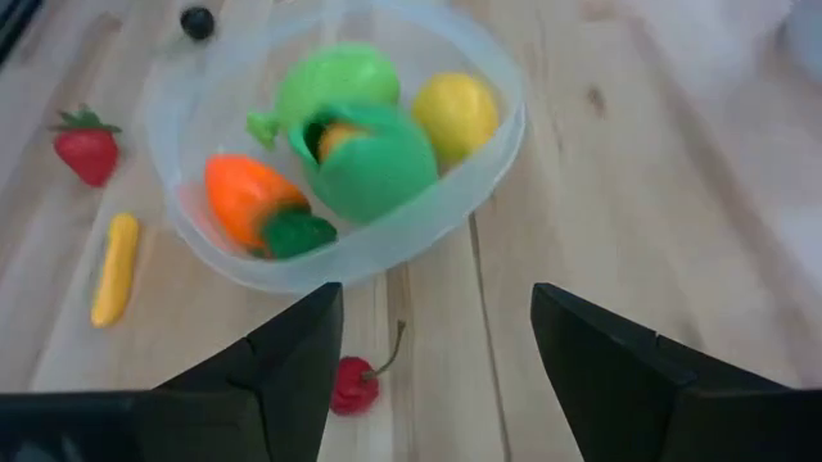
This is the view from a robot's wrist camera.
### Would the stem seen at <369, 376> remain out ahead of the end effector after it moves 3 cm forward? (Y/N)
Y

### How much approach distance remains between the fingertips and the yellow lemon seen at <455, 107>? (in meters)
0.109

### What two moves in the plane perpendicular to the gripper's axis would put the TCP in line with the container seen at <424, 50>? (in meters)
0.002 to the left, 0.068 up

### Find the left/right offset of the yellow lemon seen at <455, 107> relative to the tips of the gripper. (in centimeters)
1.1 to the right

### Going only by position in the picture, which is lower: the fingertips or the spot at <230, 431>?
the spot at <230, 431>

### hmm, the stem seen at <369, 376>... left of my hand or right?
left

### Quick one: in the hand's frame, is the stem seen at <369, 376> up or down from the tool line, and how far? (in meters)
0.064 down

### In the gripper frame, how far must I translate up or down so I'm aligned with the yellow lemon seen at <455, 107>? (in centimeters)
4.0 up

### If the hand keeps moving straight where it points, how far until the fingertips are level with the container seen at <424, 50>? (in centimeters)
17.2

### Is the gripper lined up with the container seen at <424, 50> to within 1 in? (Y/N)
N

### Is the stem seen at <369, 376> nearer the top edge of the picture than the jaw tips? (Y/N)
N

